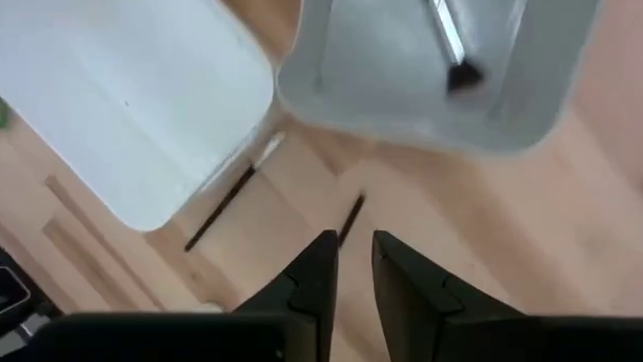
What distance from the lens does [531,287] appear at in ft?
0.841

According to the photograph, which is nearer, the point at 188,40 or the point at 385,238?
the point at 385,238

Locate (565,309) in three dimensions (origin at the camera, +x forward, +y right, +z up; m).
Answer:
(0.255, 0.185, -0.098)

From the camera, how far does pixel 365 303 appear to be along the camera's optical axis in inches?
11.25

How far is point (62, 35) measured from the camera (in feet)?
0.907

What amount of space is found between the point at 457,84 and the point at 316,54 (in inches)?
3.79

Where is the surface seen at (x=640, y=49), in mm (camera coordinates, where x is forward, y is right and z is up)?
(212, 199, 82)

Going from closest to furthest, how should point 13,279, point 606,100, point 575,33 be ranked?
point 575,33
point 606,100
point 13,279

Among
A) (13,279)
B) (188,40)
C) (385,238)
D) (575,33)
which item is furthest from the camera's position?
(13,279)

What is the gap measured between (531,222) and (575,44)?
137 mm

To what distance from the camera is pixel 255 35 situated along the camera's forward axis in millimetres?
253

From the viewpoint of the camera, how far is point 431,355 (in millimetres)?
61

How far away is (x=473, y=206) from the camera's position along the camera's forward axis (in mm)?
252

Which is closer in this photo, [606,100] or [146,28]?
[606,100]

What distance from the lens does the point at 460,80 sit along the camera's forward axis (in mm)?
225

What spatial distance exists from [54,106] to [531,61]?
1.007 ft

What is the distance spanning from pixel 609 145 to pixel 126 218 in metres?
0.319

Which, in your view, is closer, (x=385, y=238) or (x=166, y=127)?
(x=385, y=238)

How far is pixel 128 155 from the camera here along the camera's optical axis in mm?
256

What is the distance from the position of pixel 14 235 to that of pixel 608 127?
1.721ft

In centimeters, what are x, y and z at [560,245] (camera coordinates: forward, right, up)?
(24.6, 17.5, -4.7)

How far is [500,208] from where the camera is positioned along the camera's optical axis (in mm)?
249

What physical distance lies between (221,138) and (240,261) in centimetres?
10.9
